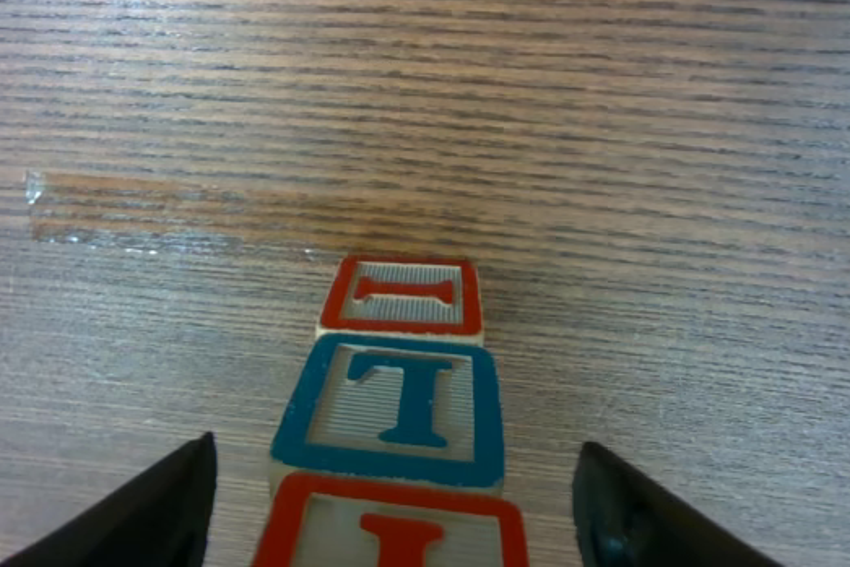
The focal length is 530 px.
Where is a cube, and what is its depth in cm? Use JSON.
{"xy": [355, 523], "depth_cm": 6.0}
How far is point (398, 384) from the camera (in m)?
0.08
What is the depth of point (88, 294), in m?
0.13
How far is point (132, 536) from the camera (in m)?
0.07
